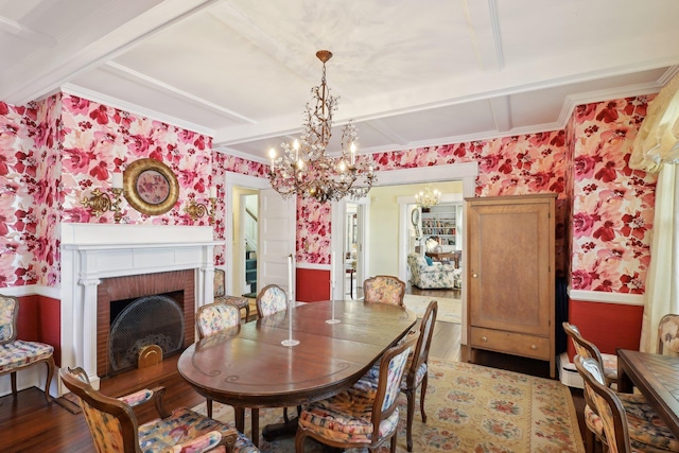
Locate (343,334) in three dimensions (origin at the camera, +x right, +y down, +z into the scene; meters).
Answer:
(0.03, 0.73, 2.26)

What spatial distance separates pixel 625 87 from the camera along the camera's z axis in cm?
271

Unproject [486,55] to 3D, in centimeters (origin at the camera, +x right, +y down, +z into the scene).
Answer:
(102, -118, 232)

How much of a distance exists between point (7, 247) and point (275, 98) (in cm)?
263

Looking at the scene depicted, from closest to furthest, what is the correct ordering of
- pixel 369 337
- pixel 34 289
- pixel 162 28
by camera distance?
pixel 162 28
pixel 369 337
pixel 34 289

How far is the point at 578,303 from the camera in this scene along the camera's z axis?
2.95 m

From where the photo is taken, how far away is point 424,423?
7.97 feet

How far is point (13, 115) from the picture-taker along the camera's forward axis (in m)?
2.88

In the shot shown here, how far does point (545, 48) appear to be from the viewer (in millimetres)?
2256

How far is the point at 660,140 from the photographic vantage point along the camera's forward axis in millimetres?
2082

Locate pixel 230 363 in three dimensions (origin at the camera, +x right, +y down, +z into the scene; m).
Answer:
(-0.57, 0.72, 1.76)

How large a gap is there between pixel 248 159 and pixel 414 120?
2.70 m

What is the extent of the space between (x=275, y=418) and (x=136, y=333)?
5.88 ft

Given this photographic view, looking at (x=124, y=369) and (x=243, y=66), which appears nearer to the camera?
(x=243, y=66)

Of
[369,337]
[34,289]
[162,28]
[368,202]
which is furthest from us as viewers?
[368,202]

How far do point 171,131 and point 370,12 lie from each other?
8.78 ft

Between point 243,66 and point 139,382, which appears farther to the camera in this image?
point 139,382

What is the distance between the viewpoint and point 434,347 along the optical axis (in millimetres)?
4055

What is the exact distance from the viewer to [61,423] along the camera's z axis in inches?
94.7

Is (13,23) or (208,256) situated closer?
(13,23)

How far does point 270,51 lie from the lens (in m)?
2.24

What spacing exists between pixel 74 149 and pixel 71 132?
14 centimetres

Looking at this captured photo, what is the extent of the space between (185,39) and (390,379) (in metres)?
2.34
